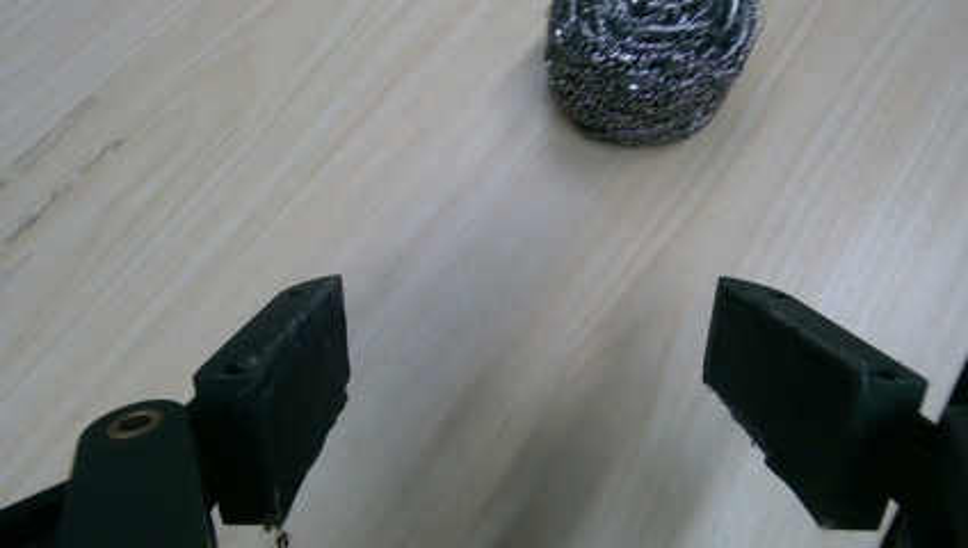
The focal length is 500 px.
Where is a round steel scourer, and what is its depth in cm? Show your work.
Pixel: (642, 55)
Endpoints: (549, 73), (738, 73)
Apparent size = 738 - 549 = 189 px
Real size ≈ 5.2 cm
Distance from the camera = focal length × real size / apparent size = 500 × 5.2 / 189 = 13.8 cm
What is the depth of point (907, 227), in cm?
14.3
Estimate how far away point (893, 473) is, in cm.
6.6
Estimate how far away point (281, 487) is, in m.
0.070
